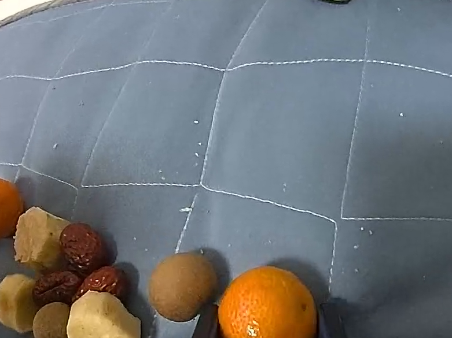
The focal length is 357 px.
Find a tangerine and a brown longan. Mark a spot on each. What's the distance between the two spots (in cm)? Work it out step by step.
Tangerine: at (268, 335), depth ≈ 10.2 cm
Brown longan: at (183, 286), depth ≈ 12.0 cm
Offset across the image ≈ 3.2 cm
Depth offset = 12.0 − 10.2 = 1.8 cm
Distance = √(offset across the image² + depth offset²) = √(3.2² + 1.8²) = 3.7 cm
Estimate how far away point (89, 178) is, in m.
0.16
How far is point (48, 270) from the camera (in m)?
0.14
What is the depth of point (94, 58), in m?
0.19
